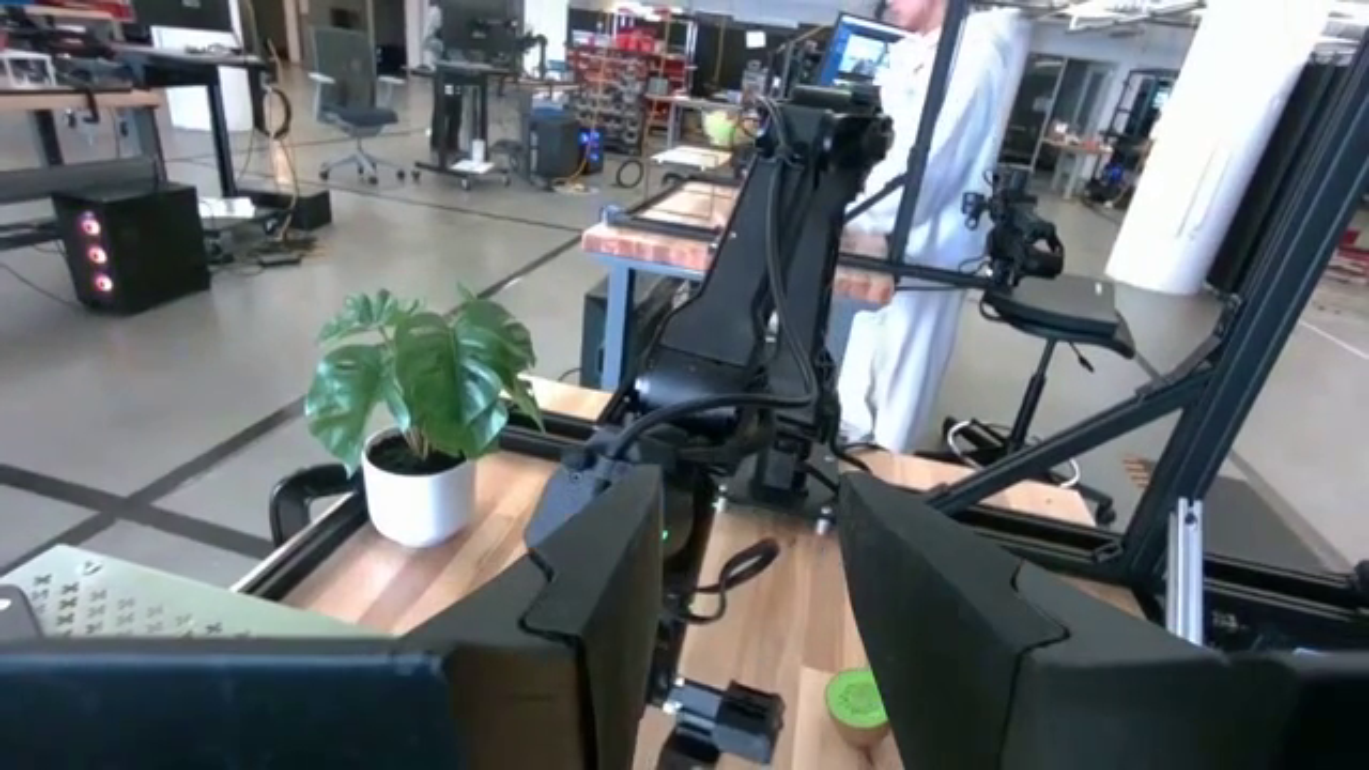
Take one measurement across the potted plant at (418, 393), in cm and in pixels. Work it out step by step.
Real span: about 17.8 cm
Edge pixels: (362, 468), (488, 300)
Span in pixels = sqrt((488 - 362)^2 + (468 - 300)^2) = 210 px
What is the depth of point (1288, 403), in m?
3.364
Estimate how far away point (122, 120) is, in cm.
330.0
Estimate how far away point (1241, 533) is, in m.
2.331
